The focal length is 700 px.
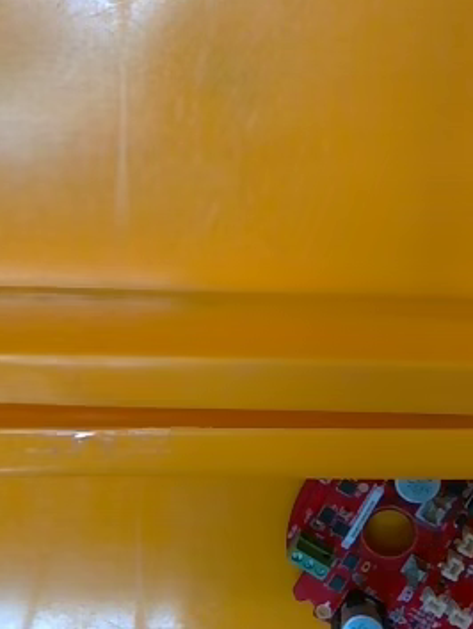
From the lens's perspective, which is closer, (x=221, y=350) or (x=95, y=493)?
(x=221, y=350)

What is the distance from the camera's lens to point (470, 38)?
9.04 inches

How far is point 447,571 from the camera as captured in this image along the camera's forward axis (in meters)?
0.25

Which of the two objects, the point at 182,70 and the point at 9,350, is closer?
the point at 9,350

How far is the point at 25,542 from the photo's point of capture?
0.881 ft

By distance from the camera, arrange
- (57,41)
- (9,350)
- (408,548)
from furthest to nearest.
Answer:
(408,548), (57,41), (9,350)

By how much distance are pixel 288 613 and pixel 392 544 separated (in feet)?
0.17

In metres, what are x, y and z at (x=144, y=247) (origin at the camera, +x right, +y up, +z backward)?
(-0.032, 0.023, -0.244)

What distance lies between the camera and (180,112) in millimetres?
235

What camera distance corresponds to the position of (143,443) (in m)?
0.19

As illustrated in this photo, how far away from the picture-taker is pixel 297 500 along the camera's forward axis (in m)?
0.27

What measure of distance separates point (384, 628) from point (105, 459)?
14.1 centimetres

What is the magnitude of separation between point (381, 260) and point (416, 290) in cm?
1.7

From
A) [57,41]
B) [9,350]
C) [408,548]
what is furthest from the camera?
[408,548]

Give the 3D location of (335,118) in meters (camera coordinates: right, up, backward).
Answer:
(0.033, 0.065, -0.235)

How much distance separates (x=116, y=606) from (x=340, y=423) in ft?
0.47

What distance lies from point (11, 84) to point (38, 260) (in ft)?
0.19

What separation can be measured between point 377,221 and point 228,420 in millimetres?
94

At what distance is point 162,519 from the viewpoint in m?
0.27

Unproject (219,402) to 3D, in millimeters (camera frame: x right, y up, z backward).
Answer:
(-5, -24, -189)

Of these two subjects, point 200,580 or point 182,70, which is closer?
point 182,70

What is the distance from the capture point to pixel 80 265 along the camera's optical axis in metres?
0.24

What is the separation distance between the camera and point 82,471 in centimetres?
18.9
